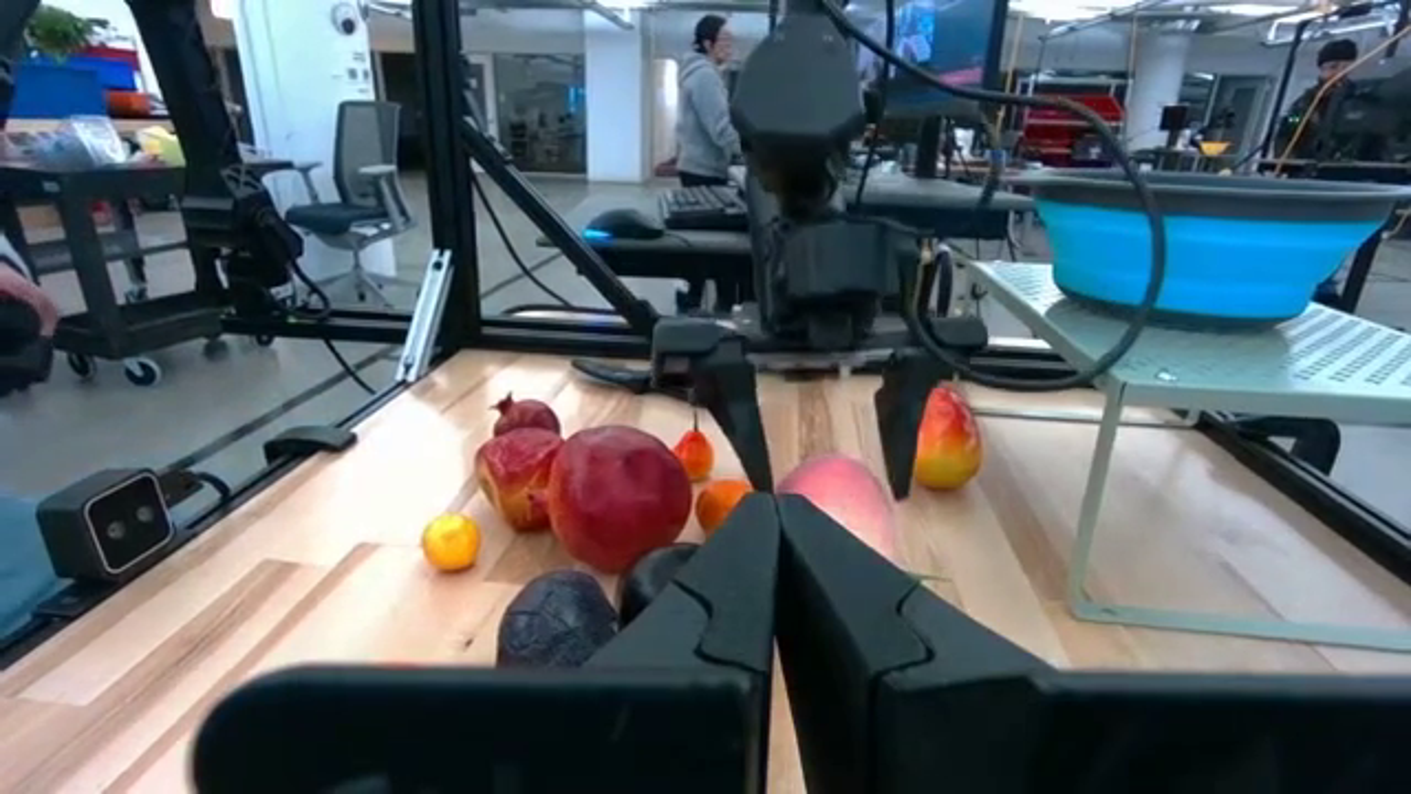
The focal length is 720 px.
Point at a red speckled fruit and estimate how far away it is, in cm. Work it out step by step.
Location: (620, 486)
Opposite edges: (554, 528), (676, 457)
Apparent size = sqrt((676 - 554)^2 + (528 - 457)^2) = 141 px
Actual size: about 7.6 cm
Depth = focal length * actual size / apparent size = 720 * 7.6 / 141 = 38.8 cm
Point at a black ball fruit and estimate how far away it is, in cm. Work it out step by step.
Location: (561, 618)
Opposite edges: (503, 619), (616, 619)
Apparent size = 616 - 503 = 113 px
Actual size: about 4.5 cm
Depth = focal length * actual size / apparent size = 720 * 4.5 / 113 = 28.7 cm
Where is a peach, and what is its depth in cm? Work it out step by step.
Location: (830, 477)
Opposite edges: (800, 466), (896, 524)
Apparent size = sqrt((896 - 800)^2 + (524 - 466)^2) = 112 px
Actual size: about 5.7 cm
Depth = focal length * actual size / apparent size = 720 * 5.7 / 112 = 36.6 cm
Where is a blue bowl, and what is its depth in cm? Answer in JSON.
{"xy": [1262, 232], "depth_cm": 36.6}
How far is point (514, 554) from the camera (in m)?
0.421
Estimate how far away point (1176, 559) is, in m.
0.440
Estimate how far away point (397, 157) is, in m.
3.817
